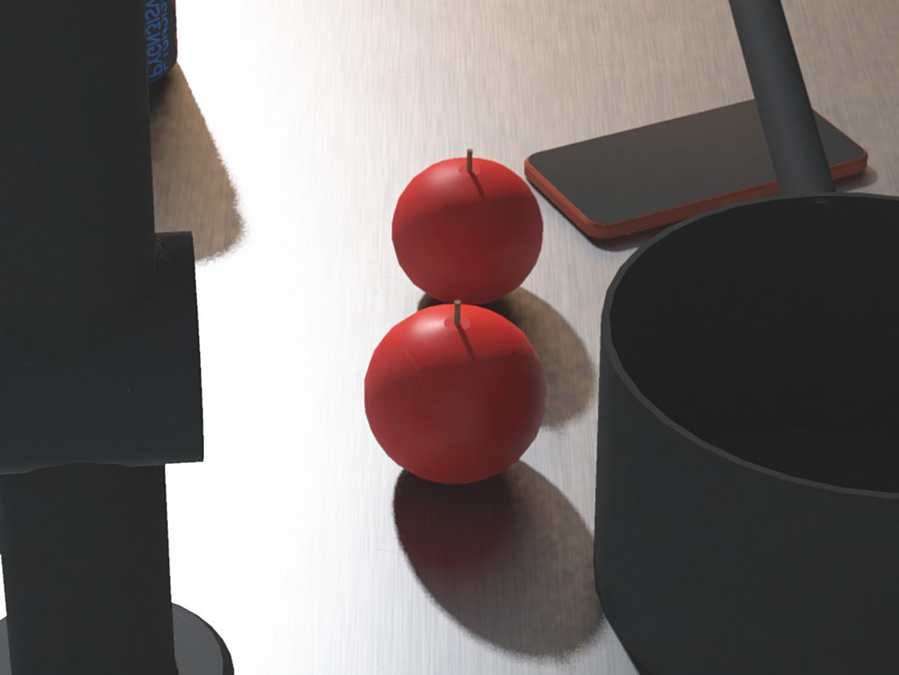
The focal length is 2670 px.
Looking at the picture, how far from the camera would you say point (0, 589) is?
3.353ft

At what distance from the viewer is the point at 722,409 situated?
109.7 centimetres

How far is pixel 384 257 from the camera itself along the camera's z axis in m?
1.225

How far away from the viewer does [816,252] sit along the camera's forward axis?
106.8 cm

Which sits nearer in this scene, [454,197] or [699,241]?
[699,241]

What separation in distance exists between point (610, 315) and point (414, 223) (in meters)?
0.196

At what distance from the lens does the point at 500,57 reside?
1.389 metres

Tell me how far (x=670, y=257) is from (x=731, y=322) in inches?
2.17

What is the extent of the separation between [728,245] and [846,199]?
50 mm

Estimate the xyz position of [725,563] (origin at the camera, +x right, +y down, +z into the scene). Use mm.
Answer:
(96, 79, 932)

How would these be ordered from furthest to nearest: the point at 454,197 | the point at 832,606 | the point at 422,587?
1. the point at 454,197
2. the point at 422,587
3. the point at 832,606

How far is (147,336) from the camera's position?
824mm

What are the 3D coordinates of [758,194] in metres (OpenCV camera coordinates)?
(0.147, -0.068, 1.271)

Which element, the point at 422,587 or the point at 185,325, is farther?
the point at 422,587

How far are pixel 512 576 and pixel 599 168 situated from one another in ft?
0.997

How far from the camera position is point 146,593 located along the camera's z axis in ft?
2.918

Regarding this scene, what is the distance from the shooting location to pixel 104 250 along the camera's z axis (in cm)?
79.9
